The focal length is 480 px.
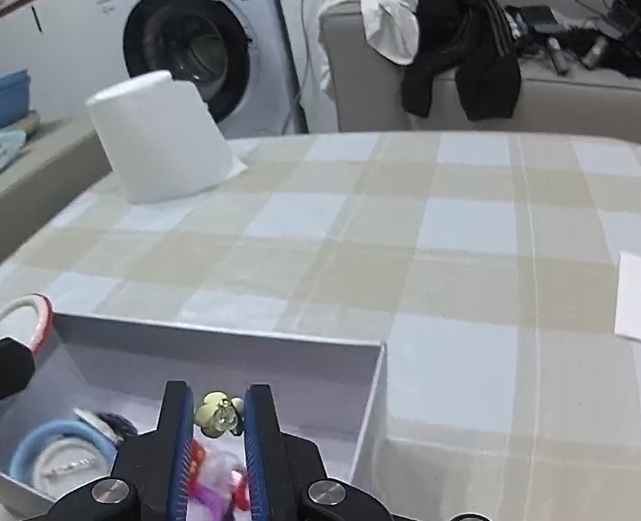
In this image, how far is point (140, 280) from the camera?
1.167 feet

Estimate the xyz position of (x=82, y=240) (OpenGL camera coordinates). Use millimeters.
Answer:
(-234, 21, -432)

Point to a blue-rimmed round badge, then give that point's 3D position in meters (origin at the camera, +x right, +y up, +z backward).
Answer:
[51,453], at (-0.127, -0.096, -0.193)

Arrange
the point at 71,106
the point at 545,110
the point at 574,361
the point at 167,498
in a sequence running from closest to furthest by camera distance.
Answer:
the point at 167,498
the point at 574,361
the point at 545,110
the point at 71,106

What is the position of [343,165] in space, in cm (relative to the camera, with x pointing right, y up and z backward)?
(2.5, 9.4, -47.7)

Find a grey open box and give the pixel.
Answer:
(365, 403)

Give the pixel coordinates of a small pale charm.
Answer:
(218, 412)

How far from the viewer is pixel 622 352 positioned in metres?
0.233

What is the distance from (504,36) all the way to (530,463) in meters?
1.200

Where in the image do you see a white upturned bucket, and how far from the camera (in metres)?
[160, 143], 0.450 metres

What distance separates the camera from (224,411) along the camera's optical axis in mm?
126

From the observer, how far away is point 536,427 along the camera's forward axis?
207 mm

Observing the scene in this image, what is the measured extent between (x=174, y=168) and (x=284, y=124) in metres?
1.039

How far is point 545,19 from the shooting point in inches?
38.81

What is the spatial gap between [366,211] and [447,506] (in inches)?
10.18

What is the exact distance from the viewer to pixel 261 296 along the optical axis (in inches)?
12.64

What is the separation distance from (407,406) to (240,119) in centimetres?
133.2

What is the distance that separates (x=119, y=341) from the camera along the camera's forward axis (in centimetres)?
22.3

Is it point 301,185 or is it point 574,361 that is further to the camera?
point 301,185

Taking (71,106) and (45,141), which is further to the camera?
(71,106)

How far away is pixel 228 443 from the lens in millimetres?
222
